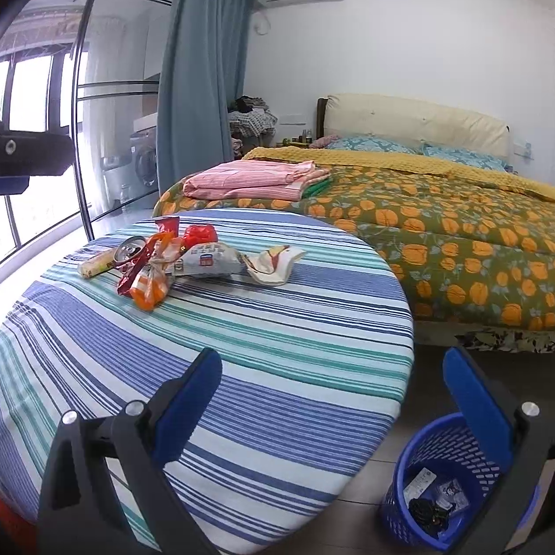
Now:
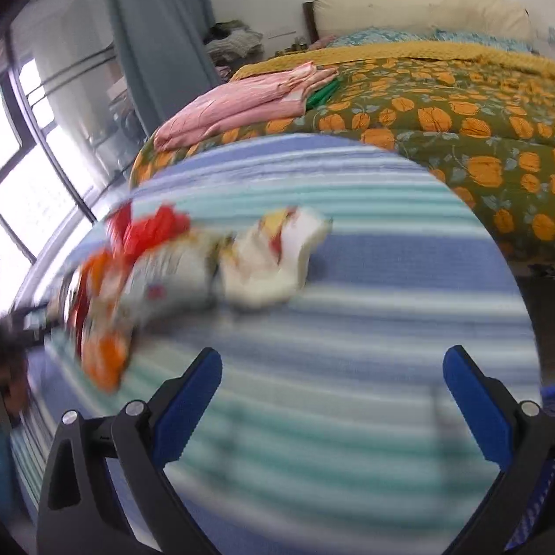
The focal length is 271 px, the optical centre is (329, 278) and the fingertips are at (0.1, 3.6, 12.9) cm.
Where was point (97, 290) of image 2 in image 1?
[161, 251]
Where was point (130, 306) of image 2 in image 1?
[183, 266]
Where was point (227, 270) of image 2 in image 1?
[248, 265]
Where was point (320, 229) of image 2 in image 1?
[301, 255]
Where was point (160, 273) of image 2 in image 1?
[212, 253]
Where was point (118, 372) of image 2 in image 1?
[156, 302]
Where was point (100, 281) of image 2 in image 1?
[165, 246]
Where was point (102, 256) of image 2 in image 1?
[169, 234]
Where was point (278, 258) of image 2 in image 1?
[275, 266]
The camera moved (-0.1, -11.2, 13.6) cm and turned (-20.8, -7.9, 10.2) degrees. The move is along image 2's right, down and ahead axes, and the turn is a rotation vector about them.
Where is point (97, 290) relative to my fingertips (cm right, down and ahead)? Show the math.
Same point in image 1: (161, 251)
Lens distortion: noticeable, but triangulation still works here
Without the rotation = (161, 251) rotated by (20.8, 7.9, -10.2) degrees = (187, 179)
Shift in y = 179 − 290 = -111 px
Pixels from centre = 179 − 278 = -99 px
Depth = (focal length × move down − pixels from centre × move ahead) ÷ shift = (271 × (-11.2) − (-99) × 13.6) ÷ (-111) = (-3035.2 − (-1346.4)) ÷ (-111) = -1688.8 ÷ (-111) = 15.2 cm
Right of the camera ≈ -18.1 cm
Down from the camera ≈ 0.9 cm
Offset = (right, down, depth) − fingertips = (-18.1, 0.9, 15.2) − (0.1, 3.6, 12.9) = (-18.2, -2.7, 2.3) cm
Would the fingertips close on that exact spot? no
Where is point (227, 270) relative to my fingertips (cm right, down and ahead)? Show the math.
Same point in image 1: (248, 265)
Lens distortion: small
Without the rotation = (248, 265) rotated by (20.8, 7.9, -10.2) degrees = (273, 175)
Shift in y = 175 − 270 = -95 px
Pixels from centre = 175 − 278 = -103 px
Depth = (focal length × move down − pixels from centre × move ahead) ÷ shift = (271 × (-11.2) − (-103) × 13.6) ÷ (-95) = (-3035.2 − (-1400.8)) ÷ (-95) = -1634.4 ÷ (-95) = 17.2 cm
Right of the camera ≈ -6.9 cm
Down from the camera ≈ -0.5 cm
Offset = (right, down, depth) − fingertips = (-6.9, -0.5, 17.2) − (0.1, 3.6, 12.9) = (-7.0, -4.1, 4.3) cm
Would the fingertips close on that exact spot? no
